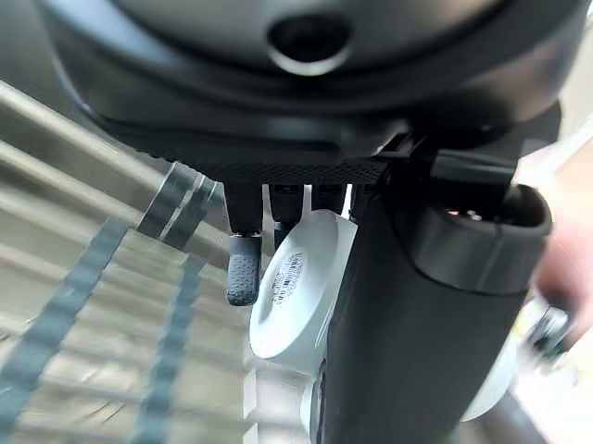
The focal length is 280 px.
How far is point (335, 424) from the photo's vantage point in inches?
3.56

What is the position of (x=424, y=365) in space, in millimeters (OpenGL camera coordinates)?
(29, -33, -70)

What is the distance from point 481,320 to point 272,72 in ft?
0.214

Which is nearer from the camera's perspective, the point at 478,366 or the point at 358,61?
the point at 358,61

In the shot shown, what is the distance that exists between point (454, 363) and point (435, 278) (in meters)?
0.026

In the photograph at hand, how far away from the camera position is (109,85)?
0.048 metres

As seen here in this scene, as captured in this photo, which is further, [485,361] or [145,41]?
[485,361]

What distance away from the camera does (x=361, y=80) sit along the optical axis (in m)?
0.047

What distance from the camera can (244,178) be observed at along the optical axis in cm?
9.4

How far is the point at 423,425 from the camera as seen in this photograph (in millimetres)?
81

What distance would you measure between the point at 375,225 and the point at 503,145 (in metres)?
0.030

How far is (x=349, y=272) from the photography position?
0.246ft

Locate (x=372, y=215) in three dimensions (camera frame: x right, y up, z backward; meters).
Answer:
(0.015, 0.004, -0.068)

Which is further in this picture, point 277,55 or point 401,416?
point 401,416

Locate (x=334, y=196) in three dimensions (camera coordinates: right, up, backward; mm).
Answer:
(12, 19, -142)

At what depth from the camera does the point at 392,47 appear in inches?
1.68

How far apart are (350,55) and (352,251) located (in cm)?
4.5

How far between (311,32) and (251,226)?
0.383 feet

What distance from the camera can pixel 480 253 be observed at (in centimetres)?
5.5

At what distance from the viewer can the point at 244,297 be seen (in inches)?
5.60
